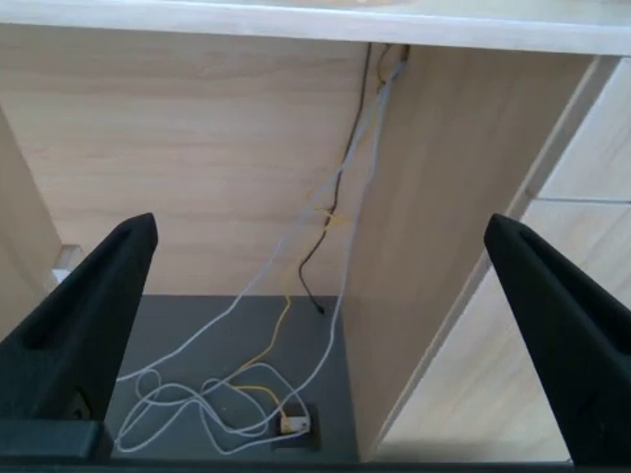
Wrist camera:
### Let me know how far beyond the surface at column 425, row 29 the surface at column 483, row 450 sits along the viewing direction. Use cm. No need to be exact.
62

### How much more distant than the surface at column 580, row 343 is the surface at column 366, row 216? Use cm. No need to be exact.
93

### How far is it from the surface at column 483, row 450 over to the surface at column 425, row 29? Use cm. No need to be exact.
89

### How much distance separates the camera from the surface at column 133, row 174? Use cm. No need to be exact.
96

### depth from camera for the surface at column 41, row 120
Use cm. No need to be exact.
86

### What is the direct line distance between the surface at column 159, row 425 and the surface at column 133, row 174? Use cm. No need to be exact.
60

